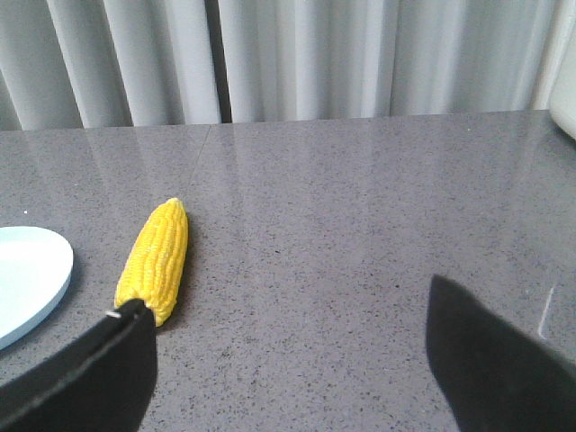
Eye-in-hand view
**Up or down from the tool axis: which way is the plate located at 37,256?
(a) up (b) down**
(b) down

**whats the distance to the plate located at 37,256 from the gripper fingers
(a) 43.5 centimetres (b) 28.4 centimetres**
(a) 43.5 centimetres

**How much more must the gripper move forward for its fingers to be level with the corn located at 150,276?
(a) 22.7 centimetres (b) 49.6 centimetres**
(a) 22.7 centimetres

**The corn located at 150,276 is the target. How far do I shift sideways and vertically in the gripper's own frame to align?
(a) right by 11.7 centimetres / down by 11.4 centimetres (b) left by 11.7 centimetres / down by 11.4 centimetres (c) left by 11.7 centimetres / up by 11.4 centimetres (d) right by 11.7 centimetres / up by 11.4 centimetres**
(b) left by 11.7 centimetres / down by 11.4 centimetres

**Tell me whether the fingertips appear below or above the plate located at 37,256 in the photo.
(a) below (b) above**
(a) below

